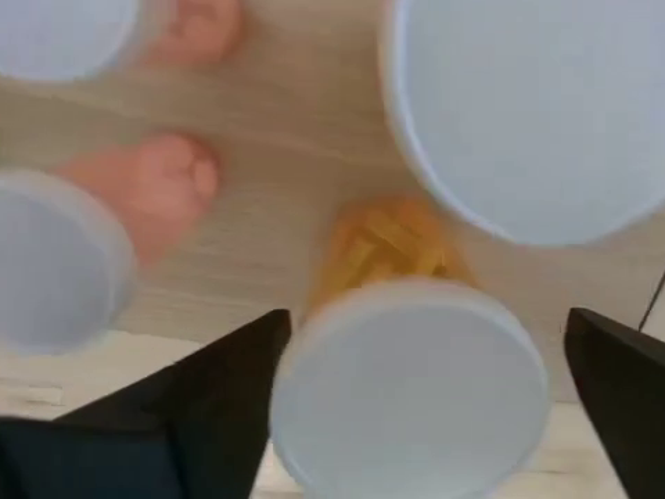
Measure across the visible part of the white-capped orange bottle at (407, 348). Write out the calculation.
True size ~ 4.0 cm
Edge pixels: (287, 348), (535, 348)
Size in pixels = 535 - 287 = 248 px
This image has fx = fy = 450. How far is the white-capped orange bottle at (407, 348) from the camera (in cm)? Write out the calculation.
Distance from the camera = focal length * true size / size in pixels = 450 * 4.0 / 248 = 7.3 cm
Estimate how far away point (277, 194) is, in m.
0.17
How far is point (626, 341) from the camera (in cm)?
8.4
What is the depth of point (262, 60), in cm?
15.8
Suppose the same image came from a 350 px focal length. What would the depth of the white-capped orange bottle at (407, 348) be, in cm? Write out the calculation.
Distance from the camera = focal length * true size / size in pixels = 350 * 4.0 / 248 = 5.6 cm
